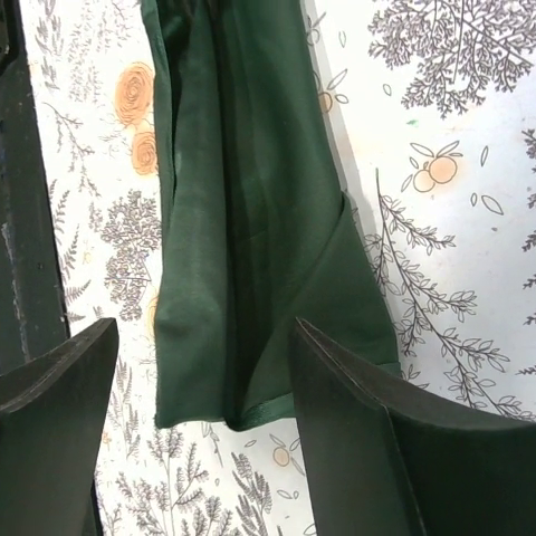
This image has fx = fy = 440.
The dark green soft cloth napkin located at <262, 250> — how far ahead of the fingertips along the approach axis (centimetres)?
6.2 centimetres

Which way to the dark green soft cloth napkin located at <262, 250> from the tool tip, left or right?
right

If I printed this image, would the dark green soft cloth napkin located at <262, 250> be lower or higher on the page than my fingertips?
higher

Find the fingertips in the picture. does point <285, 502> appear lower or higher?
lower

